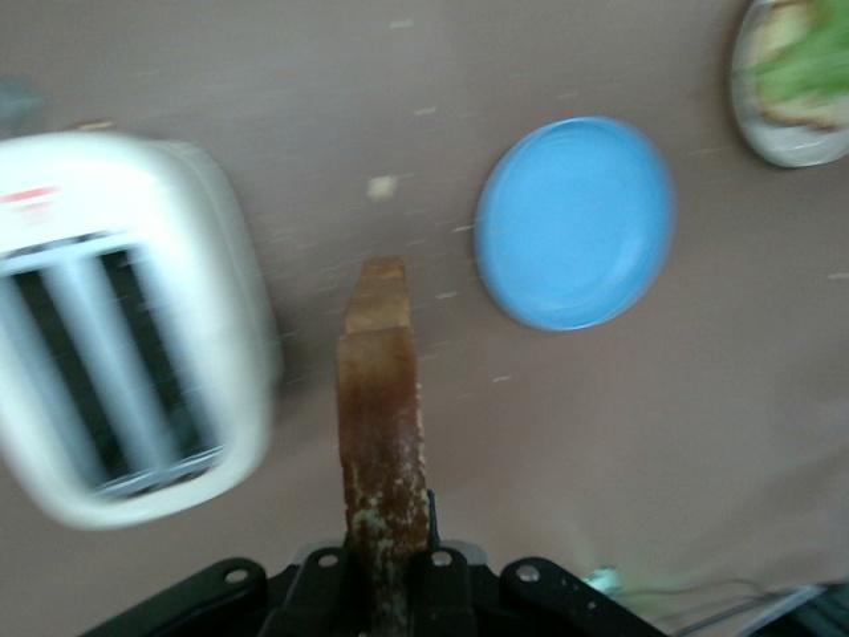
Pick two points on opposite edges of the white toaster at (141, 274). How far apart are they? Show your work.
True size ≈ 21.7 cm
Edge pixels: (141, 140), (141, 520)
Size in pixels = 520 − 140 = 380 px
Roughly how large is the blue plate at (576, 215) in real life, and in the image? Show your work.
True size ≈ 19.7 cm
Edge pixels: (574, 120), (574, 328)
Size in pixels = 328 − 120 = 208 px
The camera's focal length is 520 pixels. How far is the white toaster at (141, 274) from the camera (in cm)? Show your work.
Depth = focal length × true size / size in pixels = 520 × 21.7 / 380 = 29.7 cm
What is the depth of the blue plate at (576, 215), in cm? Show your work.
Depth = focal length × true size / size in pixels = 520 × 19.7 / 208 = 49.2 cm
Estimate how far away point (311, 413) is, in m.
0.485
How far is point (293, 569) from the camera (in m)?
0.119
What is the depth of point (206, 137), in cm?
40.1
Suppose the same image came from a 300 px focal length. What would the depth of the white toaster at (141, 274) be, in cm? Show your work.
Depth = focal length × true size / size in pixels = 300 × 21.7 / 380 = 17.1 cm
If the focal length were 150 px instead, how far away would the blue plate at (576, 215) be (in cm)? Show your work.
Depth = focal length × true size / size in pixels = 150 × 19.7 / 208 = 14.2 cm
